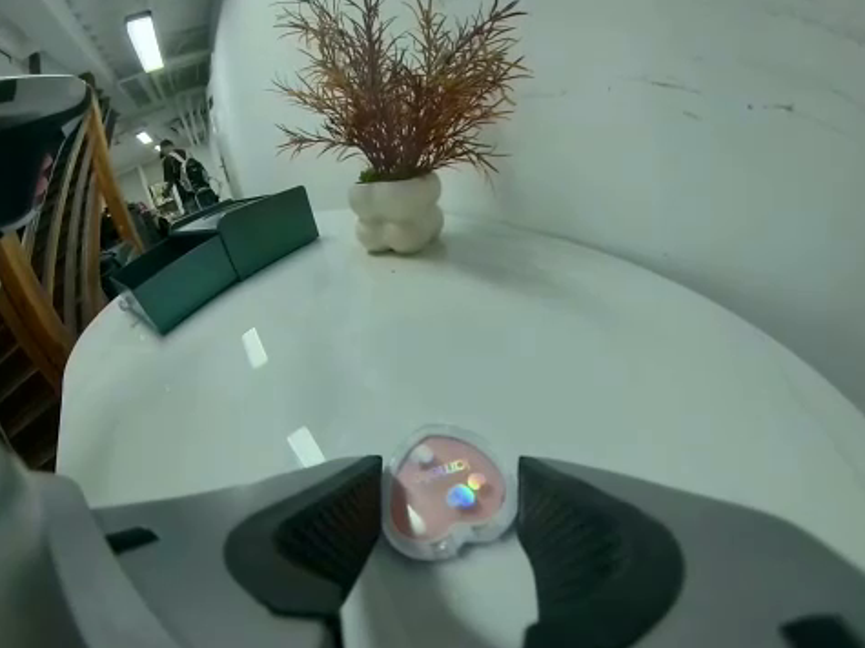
Q: Looking at the picture, what's the actual width of the white pot (mm)?
A: 91 millimetres
Q: I want the one farther from the camera, the round pink makeup compact or the white pot.
A: the white pot
